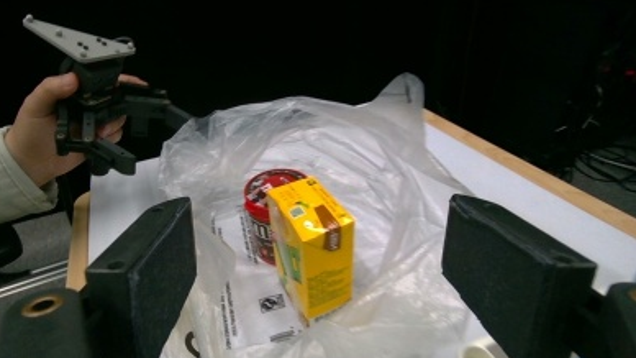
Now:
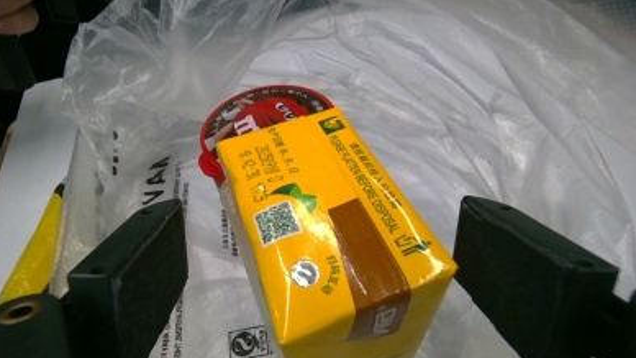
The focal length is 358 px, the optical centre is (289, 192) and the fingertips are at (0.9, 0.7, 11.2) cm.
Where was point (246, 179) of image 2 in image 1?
[283, 200]
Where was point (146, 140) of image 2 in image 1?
[197, 202]
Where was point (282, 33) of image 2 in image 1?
[276, 140]
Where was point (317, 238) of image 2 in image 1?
[310, 215]
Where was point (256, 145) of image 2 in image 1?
[284, 190]
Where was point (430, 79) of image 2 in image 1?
[354, 159]
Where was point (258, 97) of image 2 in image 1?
[270, 175]
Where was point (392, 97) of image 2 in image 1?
[337, 171]
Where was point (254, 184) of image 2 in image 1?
[286, 202]
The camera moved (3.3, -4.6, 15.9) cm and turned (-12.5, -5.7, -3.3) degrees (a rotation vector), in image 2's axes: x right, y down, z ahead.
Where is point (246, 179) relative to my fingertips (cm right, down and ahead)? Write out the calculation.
In image 1: (283, 200)
Lens distortion: small
With the camera's turn undone = (283, 200) rotated by (12.5, 5.7, 3.3) degrees = (321, 122)
Parallax in x = 321 - 246 = 75 px
Pixels from centre = 321 - 289 = 32 px
Depth = (focal length * move right - pixels from centre * move ahead) / parallax = (358 * 3.3 - 32 * 15.9) / 75 = (1181.4 - 508.8) / 75 = 672.6 / 75 = 9.0 cm
Right of the camera = (x - centre x) * depth / focal length = (246 - 289) * 9.0 / 358 = -1.1 cm
Down from the camera = (y - centre y) * depth / focal length = (179 - 192) * 9.0 / 358 = -0.3 cm
From the fingertips = (right, down, depth) - fingertips = (-1.1, -0.3, 9.0) - (0.9, 0.7, 11.2) = (-2.0, -1.0, -2.2) cm
If I closed now, would that point be between the fingertips? maybe
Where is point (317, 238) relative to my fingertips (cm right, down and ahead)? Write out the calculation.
In image 1: (310, 215)
Lens distortion: small
With the camera's turn undone = (310, 215) rotated by (12.5, 5.7, 3.3) degrees = (347, 138)
Parallax in y = 138 - 238 = -100 px
Pixels from centre = 138 - 192 = -54 px
Depth = (focal length * move down - pixels from centre * move ahead) / parallax = (358 * (-4.6) - (-54) * 15.9) / (-100) = (-1646.8 - (-858.6)) / (-100) = -788.2 / (-100) = 7.9 cm
Right of the camera = (x - centre x) * depth / focal length = (317 - 289) * 7.9 / 358 = 0.6 cm
Down from the camera = (y - centre y) * depth / focal length = (238 - 192) * 7.9 / 358 = 1.0 cm
From the fingertips = (right, down, depth) - fingertips = (0.6, 1.0, 7.9) - (0.9, 0.7, 11.2) = (-0.3, 0.3, -3.3) cm
If I closed now, would that point be between the fingertips? maybe
